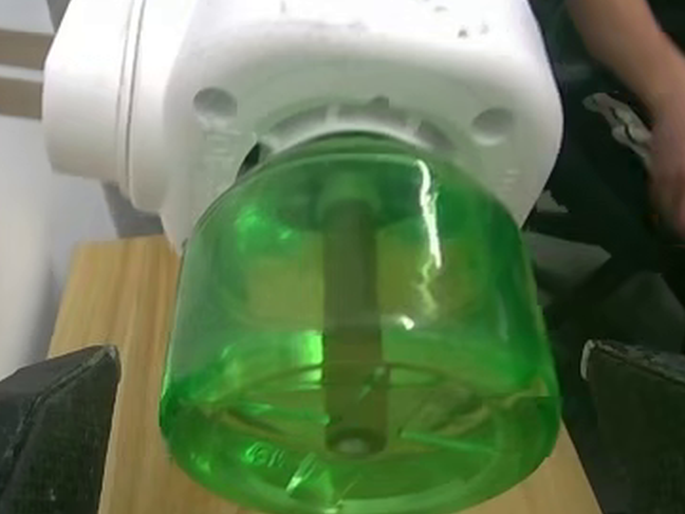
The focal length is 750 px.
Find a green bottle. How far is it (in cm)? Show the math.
Position in the image: (359, 376)
Opposite edges: (173, 329), (541, 329)
Span in the image = 541 - 173 = 368 px
Actual span ~ 4.6 cm
Distance from the camera = focal length * actual span / span in the image = 750 * 4.6 / 368 = 9.4 cm
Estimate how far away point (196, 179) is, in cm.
10.8
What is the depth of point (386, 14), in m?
0.09
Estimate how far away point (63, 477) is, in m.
0.08
